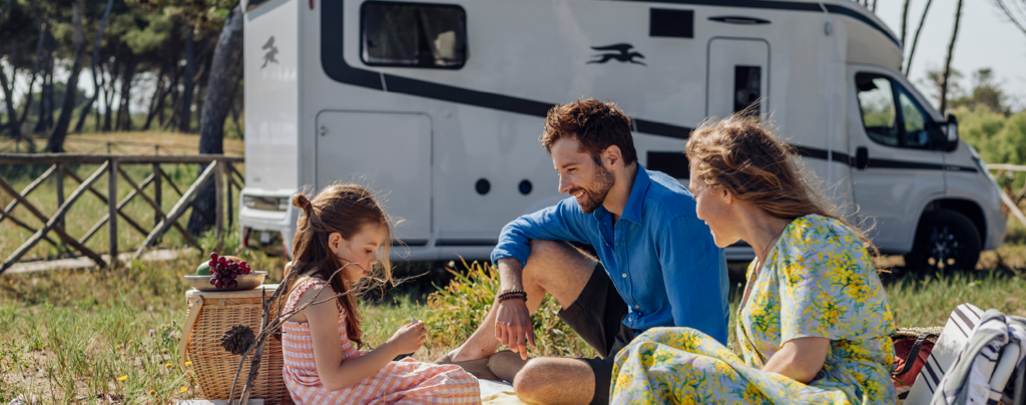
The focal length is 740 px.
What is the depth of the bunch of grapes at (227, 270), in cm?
264.1
